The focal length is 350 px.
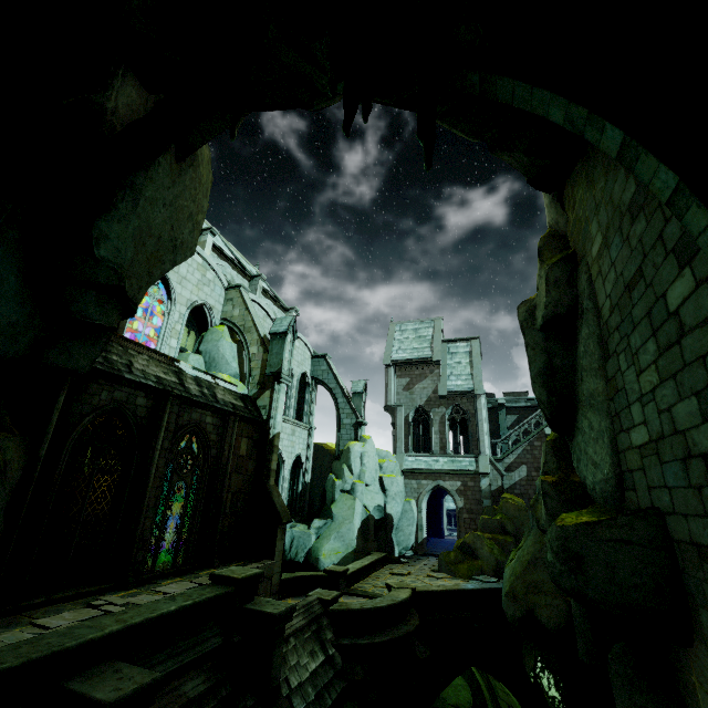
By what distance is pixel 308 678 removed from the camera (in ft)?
29.9

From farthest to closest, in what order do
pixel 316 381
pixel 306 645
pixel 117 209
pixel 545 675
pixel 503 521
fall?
pixel 316 381, pixel 503 521, pixel 545 675, pixel 306 645, pixel 117 209

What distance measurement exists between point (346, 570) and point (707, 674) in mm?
13438

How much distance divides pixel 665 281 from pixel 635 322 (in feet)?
4.92

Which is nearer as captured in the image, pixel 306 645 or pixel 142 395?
pixel 306 645

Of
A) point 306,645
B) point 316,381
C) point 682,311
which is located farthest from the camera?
point 316,381

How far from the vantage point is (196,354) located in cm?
1836

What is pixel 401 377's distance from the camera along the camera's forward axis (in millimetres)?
33719

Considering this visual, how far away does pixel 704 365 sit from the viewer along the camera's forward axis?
5.11m

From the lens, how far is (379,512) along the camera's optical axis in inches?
993

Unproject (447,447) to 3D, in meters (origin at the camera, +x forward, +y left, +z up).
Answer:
(30.00, -7.92, -7.92)

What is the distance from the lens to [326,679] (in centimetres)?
958

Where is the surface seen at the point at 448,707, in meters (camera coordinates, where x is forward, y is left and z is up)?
(17.66, -4.72, -17.63)

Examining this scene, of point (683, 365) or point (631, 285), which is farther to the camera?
point (631, 285)

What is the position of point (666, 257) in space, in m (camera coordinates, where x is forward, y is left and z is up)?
(5.86, -5.17, 1.60)

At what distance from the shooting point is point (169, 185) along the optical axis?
28.1 ft

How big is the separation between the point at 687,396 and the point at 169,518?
52.1 feet

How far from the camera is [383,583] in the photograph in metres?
18.0

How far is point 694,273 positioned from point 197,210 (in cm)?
1139

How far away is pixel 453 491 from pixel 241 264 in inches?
1008

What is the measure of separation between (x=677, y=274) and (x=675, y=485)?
3.65 meters

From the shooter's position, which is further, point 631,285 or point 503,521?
point 503,521

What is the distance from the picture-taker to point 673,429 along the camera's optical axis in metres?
6.13
